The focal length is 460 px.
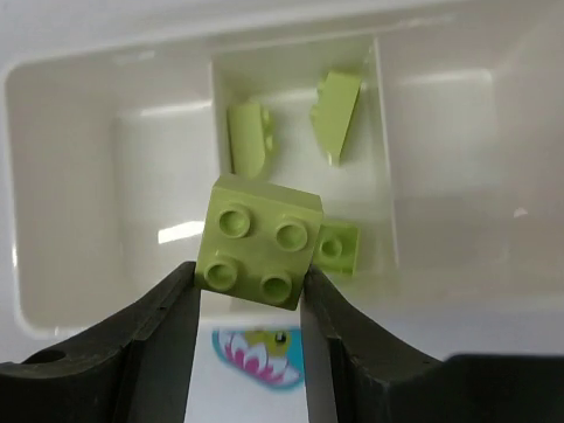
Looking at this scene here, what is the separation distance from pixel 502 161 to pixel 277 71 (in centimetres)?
14.7

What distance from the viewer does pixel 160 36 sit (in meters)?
0.216

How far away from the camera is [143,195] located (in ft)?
1.015

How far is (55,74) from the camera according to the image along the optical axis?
0.240 metres

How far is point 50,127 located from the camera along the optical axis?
25.3cm

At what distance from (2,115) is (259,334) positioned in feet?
0.596

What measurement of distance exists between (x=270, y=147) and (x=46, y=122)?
0.127m

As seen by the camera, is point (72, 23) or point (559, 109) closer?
point (559, 109)

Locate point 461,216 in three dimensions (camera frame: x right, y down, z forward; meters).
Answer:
(0.111, 0.003, 0.285)

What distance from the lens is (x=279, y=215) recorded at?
130 mm

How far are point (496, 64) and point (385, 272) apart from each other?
140 millimetres

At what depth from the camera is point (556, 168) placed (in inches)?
9.09

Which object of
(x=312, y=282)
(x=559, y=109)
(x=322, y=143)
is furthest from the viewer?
(x=322, y=143)

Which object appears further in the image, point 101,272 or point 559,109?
point 101,272

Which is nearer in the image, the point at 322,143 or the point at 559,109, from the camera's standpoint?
the point at 559,109

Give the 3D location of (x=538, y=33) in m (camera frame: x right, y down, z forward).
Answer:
(0.127, -0.088, 0.229)

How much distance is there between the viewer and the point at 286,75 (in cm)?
27.0

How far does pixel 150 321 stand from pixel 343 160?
0.218 meters

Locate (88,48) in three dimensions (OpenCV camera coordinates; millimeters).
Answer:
(-95, -80, 222)

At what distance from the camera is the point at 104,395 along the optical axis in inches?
2.41

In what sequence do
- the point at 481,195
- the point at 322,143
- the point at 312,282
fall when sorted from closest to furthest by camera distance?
the point at 312,282
the point at 322,143
the point at 481,195

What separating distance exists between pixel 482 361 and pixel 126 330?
0.071m

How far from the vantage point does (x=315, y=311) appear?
10.4 cm
